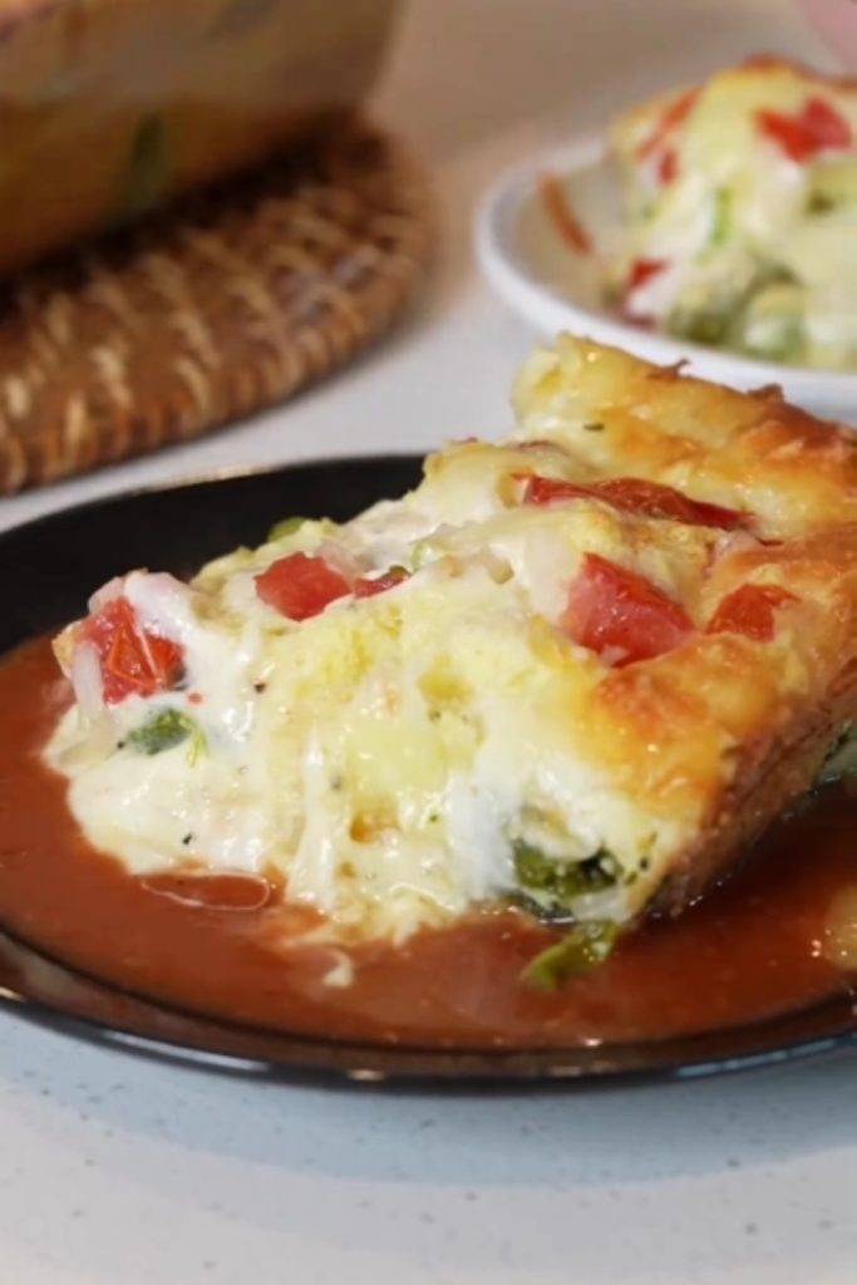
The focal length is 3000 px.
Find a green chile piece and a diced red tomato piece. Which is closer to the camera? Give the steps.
Green chile piece: at (561, 876), depth: about 37.2 cm
Diced red tomato piece: at (638, 500), depth: about 41.0 cm
Compare the depths: 37.2 < 41.0
Closer: green chile piece
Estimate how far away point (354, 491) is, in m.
0.477
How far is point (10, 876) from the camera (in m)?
0.383
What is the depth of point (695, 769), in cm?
36.1
